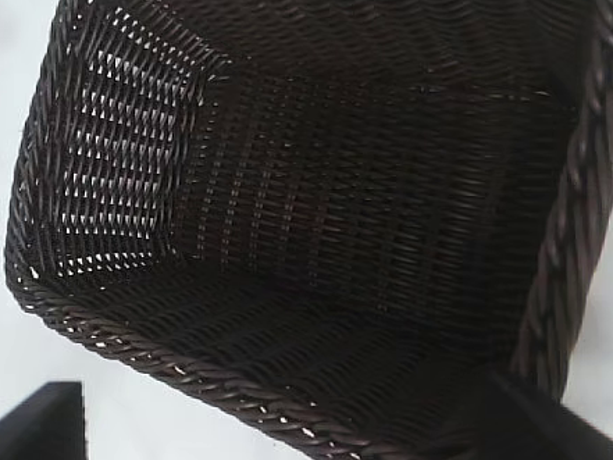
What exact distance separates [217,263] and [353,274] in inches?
3.37

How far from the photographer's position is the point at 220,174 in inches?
16.41

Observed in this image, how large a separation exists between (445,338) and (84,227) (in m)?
0.198

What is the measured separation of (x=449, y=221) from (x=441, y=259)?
0.061ft

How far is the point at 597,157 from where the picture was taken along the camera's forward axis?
199mm

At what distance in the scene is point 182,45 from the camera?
16.17 inches

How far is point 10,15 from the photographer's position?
0.598 m

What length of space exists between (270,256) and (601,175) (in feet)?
0.699

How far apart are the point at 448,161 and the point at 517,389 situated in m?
0.250

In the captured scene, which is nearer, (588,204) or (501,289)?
(588,204)

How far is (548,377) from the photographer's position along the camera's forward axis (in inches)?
7.55

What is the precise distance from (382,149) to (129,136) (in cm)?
14.5

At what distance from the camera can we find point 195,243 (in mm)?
412

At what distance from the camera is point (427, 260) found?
0.342 m

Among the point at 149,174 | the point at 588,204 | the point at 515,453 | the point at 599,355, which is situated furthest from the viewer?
the point at 149,174

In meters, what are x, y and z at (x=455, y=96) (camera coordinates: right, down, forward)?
(0.073, -0.065, 0.358)

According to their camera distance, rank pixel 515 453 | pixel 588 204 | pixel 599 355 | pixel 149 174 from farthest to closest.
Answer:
pixel 149 174 → pixel 599 355 → pixel 588 204 → pixel 515 453

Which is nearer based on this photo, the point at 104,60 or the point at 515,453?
the point at 515,453

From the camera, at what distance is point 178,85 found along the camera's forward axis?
428 millimetres

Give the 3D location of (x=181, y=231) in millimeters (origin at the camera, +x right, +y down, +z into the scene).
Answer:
(-74, 1, 420)

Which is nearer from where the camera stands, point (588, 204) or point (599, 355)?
point (588, 204)

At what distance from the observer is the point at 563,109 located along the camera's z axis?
33.1 cm

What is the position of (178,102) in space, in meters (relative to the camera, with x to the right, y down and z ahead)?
(-0.078, -0.078, 0.431)
